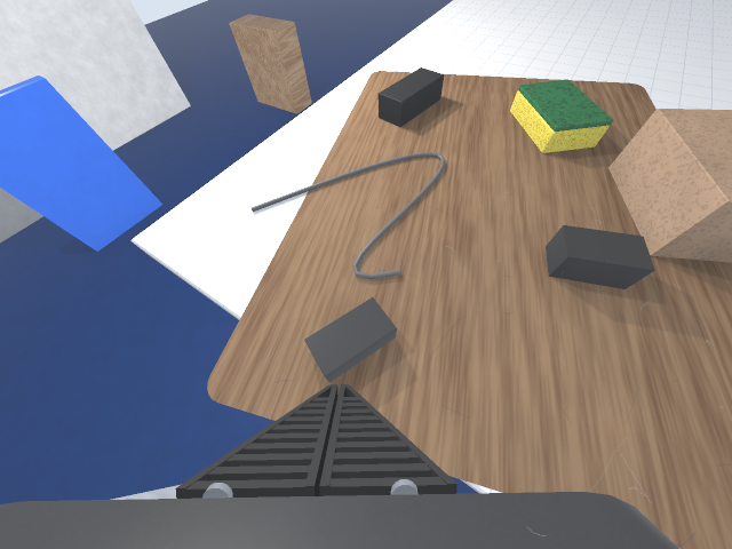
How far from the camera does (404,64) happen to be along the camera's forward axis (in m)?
0.511

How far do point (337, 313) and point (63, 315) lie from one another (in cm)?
158.9

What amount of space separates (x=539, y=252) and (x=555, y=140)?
16.8cm

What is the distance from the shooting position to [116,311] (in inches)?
45.65

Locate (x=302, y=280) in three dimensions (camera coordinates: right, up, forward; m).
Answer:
(-0.063, -0.006, 0.267)

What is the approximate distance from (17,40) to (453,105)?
227.5cm

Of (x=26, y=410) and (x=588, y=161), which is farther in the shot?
(x=26, y=410)

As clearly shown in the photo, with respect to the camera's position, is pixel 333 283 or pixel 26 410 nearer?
pixel 333 283

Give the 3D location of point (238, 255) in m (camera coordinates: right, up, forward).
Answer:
(-0.137, 0.020, 0.289)

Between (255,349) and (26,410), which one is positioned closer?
(255,349)

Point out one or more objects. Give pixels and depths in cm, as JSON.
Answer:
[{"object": "box", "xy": [410, 96], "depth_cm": 37.5}, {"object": "sponge", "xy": [559, 116], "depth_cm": 32.9}, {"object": "block", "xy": [350, 339], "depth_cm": 21.0}]

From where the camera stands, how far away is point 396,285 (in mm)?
258

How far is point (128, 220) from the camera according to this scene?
4.584ft

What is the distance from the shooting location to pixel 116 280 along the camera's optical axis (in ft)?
4.091

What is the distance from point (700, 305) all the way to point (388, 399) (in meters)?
0.279

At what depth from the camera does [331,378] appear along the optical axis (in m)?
0.207

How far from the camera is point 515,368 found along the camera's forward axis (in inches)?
8.34

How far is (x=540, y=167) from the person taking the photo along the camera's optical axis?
0.335 meters
